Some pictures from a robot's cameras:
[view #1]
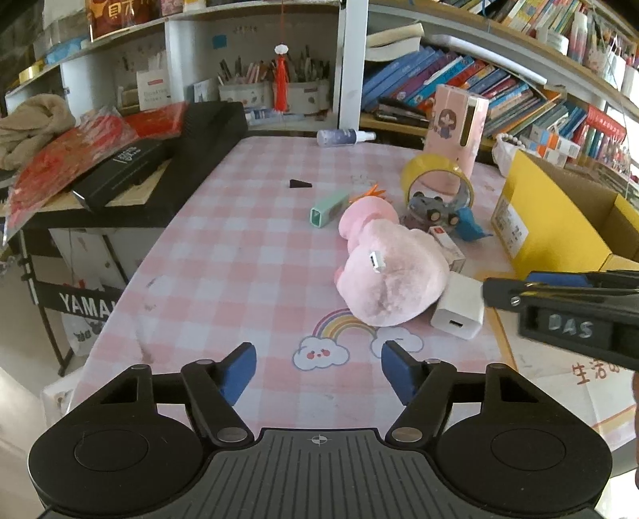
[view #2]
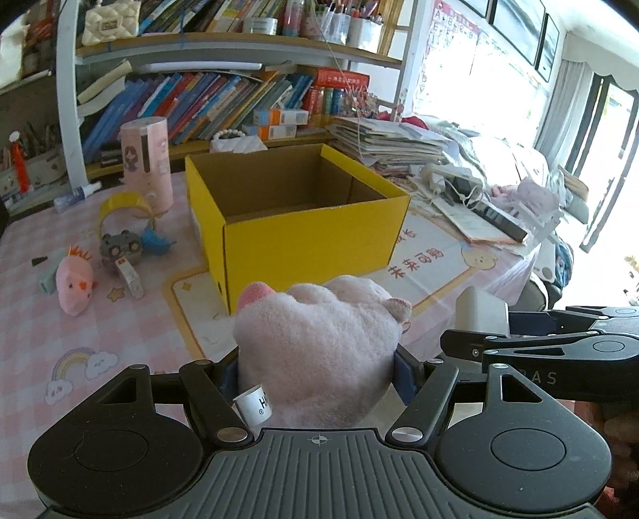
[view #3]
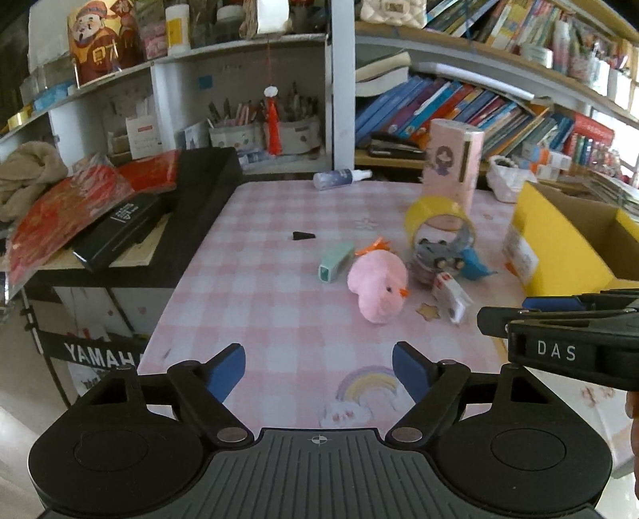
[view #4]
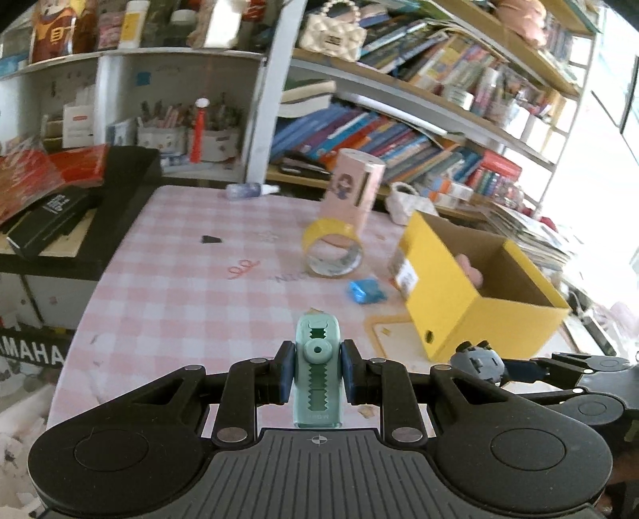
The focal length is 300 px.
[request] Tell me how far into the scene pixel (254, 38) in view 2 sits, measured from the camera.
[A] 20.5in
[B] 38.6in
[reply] A
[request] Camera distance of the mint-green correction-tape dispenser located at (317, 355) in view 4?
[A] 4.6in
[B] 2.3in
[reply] A
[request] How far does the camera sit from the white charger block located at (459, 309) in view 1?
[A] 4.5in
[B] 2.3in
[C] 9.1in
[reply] C
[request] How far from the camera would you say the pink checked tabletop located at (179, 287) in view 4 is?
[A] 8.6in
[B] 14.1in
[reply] B
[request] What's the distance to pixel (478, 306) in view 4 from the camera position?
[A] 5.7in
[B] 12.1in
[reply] B
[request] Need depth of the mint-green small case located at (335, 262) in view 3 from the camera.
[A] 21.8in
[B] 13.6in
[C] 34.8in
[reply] B
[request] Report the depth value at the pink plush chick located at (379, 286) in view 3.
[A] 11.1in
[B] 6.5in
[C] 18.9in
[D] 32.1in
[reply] A
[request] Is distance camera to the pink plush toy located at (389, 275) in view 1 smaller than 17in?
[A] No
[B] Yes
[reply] B
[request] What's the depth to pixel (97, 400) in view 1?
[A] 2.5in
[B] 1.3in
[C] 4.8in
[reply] A
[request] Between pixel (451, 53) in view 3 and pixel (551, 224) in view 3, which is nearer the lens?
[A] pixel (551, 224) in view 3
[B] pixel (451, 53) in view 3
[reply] A
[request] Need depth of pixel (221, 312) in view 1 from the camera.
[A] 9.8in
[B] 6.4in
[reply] A
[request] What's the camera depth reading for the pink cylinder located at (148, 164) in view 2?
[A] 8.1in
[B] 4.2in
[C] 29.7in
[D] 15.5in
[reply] D
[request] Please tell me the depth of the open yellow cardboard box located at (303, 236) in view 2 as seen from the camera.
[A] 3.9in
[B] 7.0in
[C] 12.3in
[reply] C
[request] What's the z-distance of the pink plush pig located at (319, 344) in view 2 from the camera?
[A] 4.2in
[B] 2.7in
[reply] A
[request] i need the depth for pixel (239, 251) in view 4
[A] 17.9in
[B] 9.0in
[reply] A
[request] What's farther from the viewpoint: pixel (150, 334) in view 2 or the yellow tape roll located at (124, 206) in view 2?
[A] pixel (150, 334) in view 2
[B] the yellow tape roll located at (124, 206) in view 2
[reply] B
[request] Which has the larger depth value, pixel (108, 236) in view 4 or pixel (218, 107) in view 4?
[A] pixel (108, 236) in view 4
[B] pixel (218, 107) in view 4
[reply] B
